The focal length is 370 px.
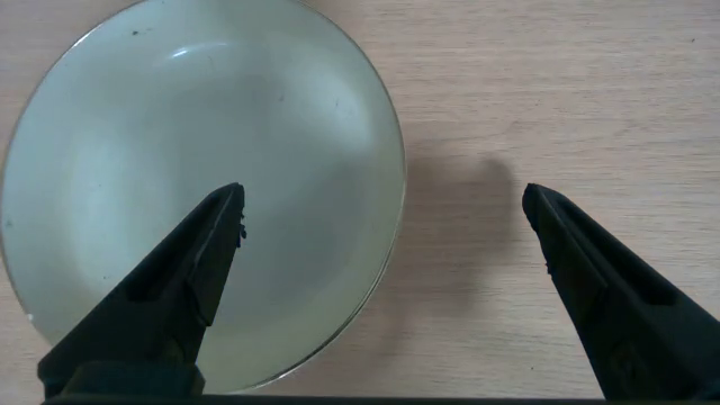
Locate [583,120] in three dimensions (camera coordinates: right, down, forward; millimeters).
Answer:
(89, -32, 148)

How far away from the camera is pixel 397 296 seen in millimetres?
145

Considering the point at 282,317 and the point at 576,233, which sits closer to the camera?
the point at 576,233

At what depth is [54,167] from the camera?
0.464 feet

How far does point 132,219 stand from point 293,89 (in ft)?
0.281

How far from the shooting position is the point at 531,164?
147 millimetres

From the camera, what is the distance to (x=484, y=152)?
14.9 centimetres

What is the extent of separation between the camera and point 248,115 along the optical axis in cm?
15.3

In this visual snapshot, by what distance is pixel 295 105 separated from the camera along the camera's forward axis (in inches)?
5.89

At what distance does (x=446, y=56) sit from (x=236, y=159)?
0.098m

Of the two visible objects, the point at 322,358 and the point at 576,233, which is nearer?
the point at 576,233

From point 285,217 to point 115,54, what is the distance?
0.093 m

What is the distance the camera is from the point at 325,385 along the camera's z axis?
0.467ft

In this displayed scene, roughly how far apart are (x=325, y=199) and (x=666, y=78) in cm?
14.4

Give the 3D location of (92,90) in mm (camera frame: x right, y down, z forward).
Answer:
(-107, -45, 146)

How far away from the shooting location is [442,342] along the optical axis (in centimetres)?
14.2

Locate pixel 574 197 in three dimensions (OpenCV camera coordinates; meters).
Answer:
(0.083, -0.002, 0.144)

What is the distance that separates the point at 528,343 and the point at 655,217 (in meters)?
0.068

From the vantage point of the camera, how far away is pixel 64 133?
0.471ft

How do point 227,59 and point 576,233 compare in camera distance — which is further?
point 227,59

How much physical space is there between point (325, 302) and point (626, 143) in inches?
5.21
